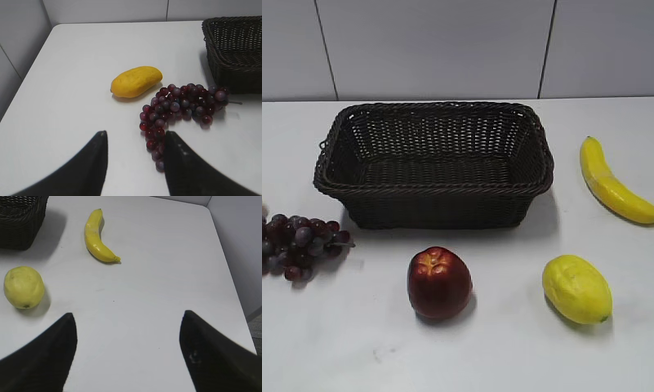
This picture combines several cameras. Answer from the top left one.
depth reading for the blunt pale-yellow fruit seen at <136, 81>	419 millimeters
the blunt pale-yellow fruit seen at <136, 81> long side	120 millimeters
width across the blunt pale-yellow fruit seen at <136, 81>	60 millimeters
